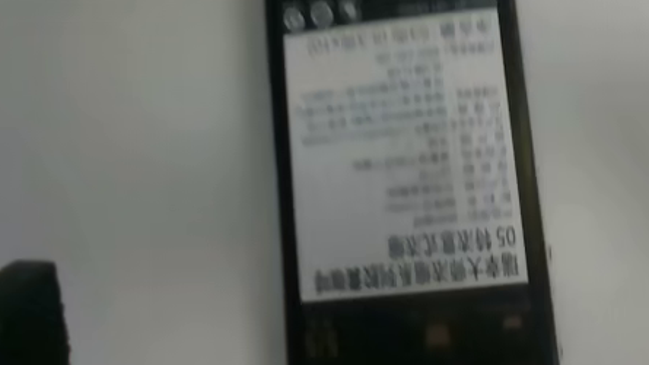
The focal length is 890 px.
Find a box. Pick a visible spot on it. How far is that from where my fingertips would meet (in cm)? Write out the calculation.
Where the fingertips would meet: at (417, 328), depth ~ 12.0 cm
Box: at (403, 180), depth ~ 21.7 cm
Forward = object depth - fingertip depth = 21.7 - 12.0 = 9.7 cm
Right of the fingertips ~ -0.1 cm
Down from the fingertips ~ -1.2 cm
Straight-line distance = sqrt(forward**2 + right**2 + down**2) = sqrt(9.7**2 + (-0.1)**2 + (-1.2)**2) = 9.8 cm
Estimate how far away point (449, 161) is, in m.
0.217
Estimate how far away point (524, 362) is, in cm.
20.7
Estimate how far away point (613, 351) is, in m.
0.242
